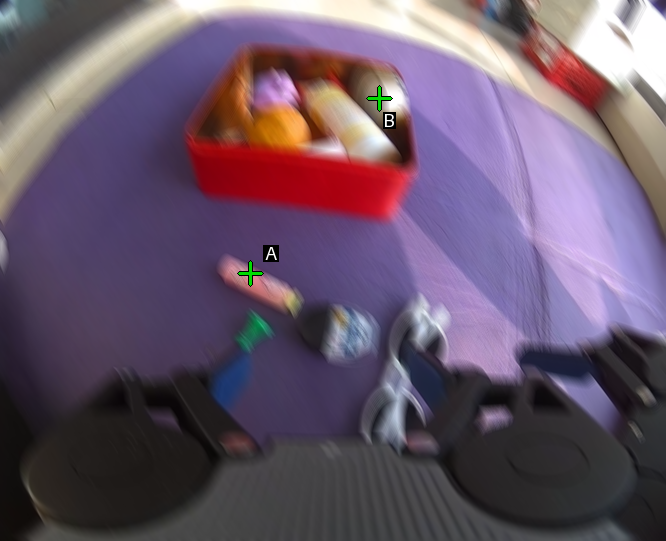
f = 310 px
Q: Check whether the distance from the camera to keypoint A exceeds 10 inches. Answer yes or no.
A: No
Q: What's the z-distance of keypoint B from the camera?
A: Approx. 10.0 inches
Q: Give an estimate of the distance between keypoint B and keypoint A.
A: Approx. 7.7 inches
